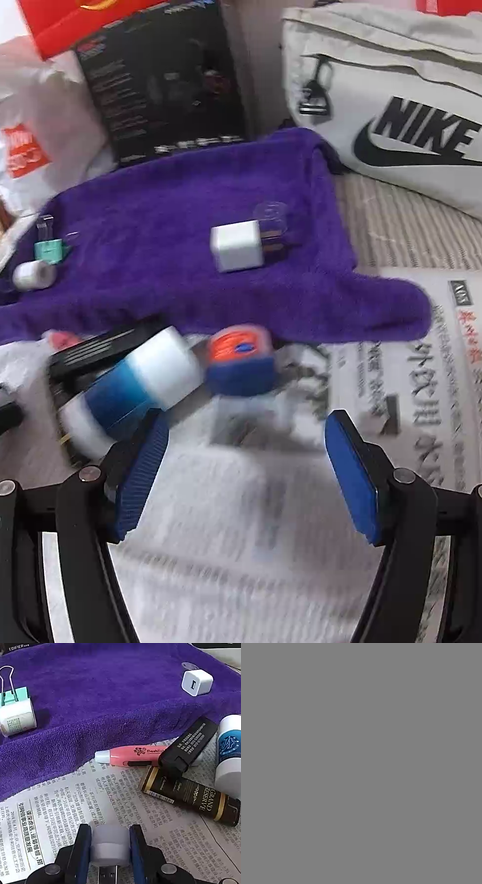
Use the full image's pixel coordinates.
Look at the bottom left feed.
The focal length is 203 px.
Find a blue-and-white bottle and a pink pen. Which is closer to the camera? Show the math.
Blue-and-white bottle: at (236, 756), depth ≈ 12.8 cm
Pink pen: at (132, 755), depth ≈ 15.2 cm
Compare the depths: 12.8 < 15.2
Closer: blue-and-white bottle
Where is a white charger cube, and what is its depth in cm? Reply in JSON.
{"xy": [196, 682], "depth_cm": 20.3}
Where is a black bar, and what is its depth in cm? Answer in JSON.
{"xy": [188, 747], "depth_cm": 14.3}
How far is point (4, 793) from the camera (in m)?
0.137
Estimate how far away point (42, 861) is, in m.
0.116
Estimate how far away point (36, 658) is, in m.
0.240
